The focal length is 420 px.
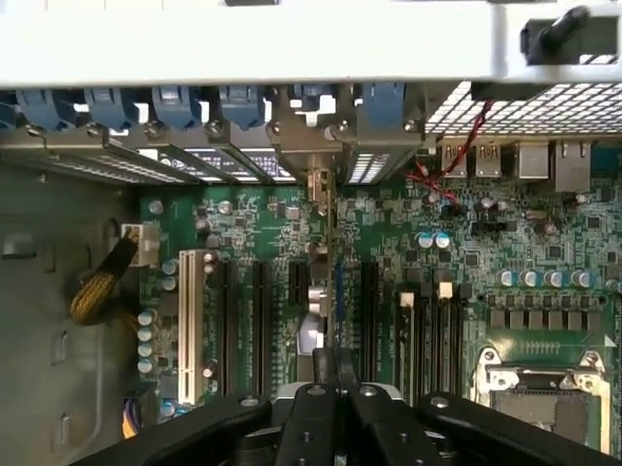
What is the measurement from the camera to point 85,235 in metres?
0.20

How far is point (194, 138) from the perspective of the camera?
0.14 m

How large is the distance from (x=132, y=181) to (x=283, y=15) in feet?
0.52

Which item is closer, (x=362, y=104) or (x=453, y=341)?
(x=362, y=104)

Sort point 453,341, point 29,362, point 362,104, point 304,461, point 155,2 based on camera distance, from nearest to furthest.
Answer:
point 304,461 < point 362,104 < point 29,362 < point 453,341 < point 155,2

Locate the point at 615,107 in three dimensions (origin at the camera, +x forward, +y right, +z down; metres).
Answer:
(0.155, 0.113, -0.047)

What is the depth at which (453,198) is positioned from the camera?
0.21 meters

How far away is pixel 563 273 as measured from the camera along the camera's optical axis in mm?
232

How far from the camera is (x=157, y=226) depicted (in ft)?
0.80

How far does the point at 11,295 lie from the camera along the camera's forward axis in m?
0.16

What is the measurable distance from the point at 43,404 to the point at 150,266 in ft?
0.29

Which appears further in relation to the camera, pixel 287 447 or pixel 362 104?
pixel 362 104

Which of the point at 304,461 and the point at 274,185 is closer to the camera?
the point at 304,461

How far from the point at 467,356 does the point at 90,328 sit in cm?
20.4

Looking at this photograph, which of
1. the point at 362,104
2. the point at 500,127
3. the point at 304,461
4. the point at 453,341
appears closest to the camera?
the point at 304,461

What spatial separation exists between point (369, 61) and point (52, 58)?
0.232 feet

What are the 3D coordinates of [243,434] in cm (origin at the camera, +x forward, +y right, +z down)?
(9.6, -1.6, 4.7)

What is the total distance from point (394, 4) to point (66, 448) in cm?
22.4

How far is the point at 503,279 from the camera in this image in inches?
8.92

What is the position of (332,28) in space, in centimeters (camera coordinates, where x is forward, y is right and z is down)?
(8.9, 0.5, -4.4)

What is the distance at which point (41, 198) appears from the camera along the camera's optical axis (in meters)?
0.17

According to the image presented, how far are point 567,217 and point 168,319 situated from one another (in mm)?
235

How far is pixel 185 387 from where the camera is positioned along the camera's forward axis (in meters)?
0.23
